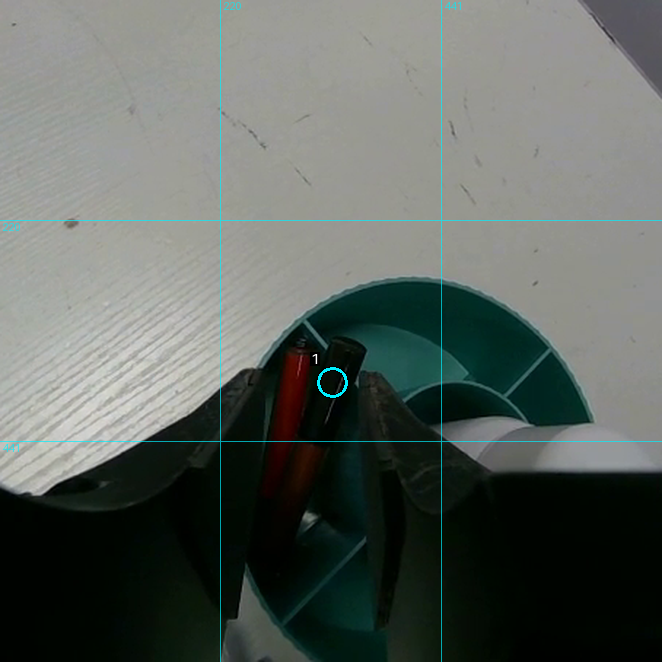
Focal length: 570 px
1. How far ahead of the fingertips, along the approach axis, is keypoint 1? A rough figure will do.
About 2cm
